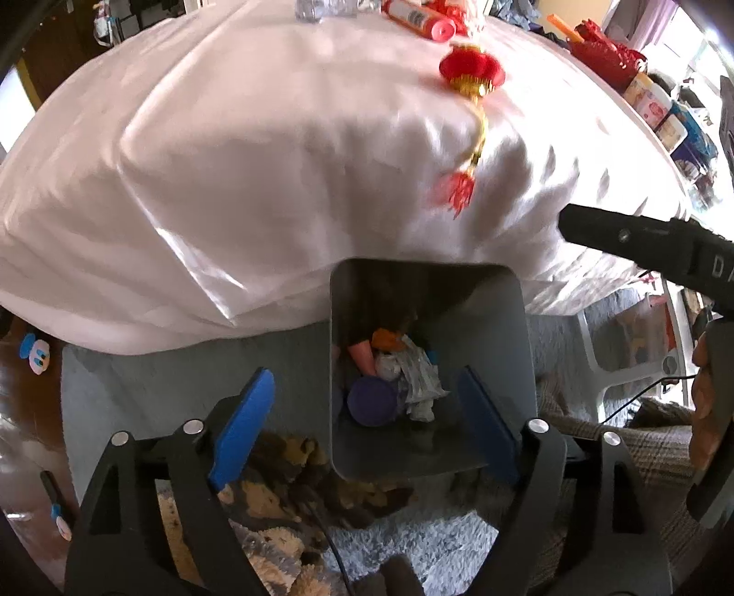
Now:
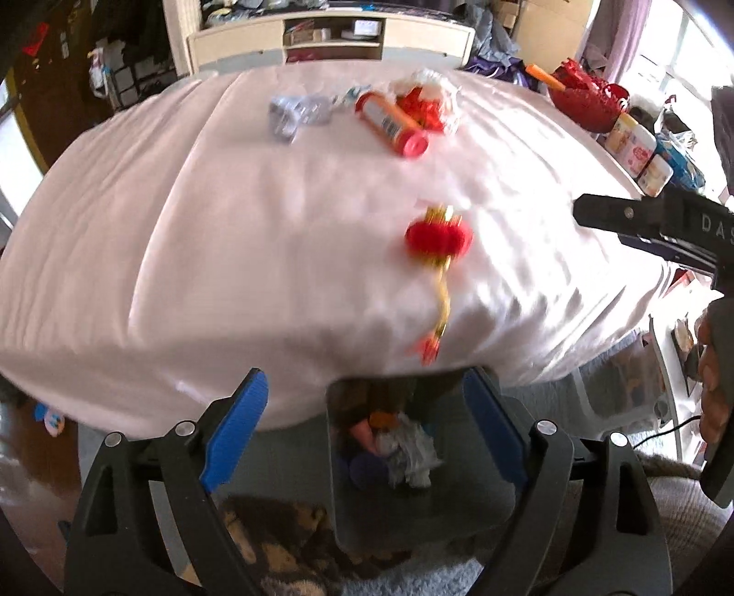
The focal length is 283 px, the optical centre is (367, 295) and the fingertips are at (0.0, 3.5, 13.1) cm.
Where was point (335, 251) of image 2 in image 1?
[363, 73]
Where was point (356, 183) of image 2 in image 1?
[385, 44]
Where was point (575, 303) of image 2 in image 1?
[604, 187]
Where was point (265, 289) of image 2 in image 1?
[287, 90]
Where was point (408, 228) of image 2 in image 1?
[441, 61]
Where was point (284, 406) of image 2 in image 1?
[284, 295]
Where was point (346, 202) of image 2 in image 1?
[375, 51]
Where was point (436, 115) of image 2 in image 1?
[461, 20]
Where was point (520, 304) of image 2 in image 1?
[556, 160]
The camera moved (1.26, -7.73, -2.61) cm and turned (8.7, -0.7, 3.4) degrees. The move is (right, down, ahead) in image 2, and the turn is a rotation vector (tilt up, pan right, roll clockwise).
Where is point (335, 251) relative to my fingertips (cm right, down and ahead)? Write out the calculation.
In image 1: (363, 73)
Lens distortion: too large to triangulate
Depth ≈ 16.4 cm
Right of the camera = (x - centre x) · depth / focal length = (335 - 367) · 16.4 / 283 = -1.9 cm
Down from the camera = (y - centre y) · depth / focal length = (251 - 295) · 16.4 / 283 = -2.5 cm
Offset = (right, down, depth) - fingertips = (-1.9, -2.5, 16.4) - (0.0, 3.5, 13.1) = (-1.9, -6.0, 3.3) cm
Would the fingertips close on that exact spot? no
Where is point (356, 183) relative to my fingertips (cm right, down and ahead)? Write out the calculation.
In image 1: (385, 44)
Lens distortion: too large to triangulate
Depth ≈ 19.8 cm
Right of the camera ≈ -0.8 cm
Down from the camera ≈ -8.3 cm
Offset = (right, down, depth) - fingertips = (-0.8, -8.3, 19.8) - (0.0, 3.5, 13.1) = (-0.8, -11.8, 6.7) cm
Would the fingertips close on that exact spot? no
